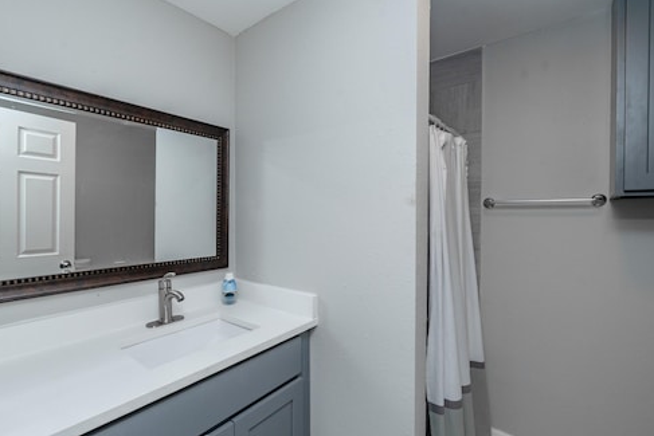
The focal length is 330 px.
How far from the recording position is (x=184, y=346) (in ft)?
4.29

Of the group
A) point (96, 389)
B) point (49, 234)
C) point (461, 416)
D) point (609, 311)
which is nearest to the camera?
point (96, 389)

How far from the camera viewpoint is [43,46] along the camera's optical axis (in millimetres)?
1110

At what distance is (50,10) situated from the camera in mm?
1132

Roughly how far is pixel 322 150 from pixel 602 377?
1765mm

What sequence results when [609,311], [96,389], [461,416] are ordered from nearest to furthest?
[96,389] → [461,416] → [609,311]

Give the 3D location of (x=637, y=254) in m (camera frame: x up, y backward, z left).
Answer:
(-0.18, -1.69, -1.42)

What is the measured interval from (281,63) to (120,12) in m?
0.70

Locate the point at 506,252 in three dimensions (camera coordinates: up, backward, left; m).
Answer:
(-0.21, -2.00, -1.01)

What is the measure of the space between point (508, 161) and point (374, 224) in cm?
115

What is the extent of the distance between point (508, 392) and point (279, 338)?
1.51m

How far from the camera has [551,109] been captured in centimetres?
190

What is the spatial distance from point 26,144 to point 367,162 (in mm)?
1211

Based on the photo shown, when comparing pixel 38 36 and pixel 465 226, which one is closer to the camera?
pixel 38 36

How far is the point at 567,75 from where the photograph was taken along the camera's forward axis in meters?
1.87

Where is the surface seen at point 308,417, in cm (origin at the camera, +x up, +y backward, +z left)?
(-90, -142, 9)

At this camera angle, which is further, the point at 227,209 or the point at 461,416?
the point at 227,209

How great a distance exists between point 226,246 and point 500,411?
1847mm

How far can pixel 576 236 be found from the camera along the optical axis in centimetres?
182

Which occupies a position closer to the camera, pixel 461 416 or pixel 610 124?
pixel 461 416

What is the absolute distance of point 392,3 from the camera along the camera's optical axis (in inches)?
50.2

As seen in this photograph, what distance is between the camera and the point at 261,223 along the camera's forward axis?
166cm

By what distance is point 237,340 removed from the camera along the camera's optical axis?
45.6 inches
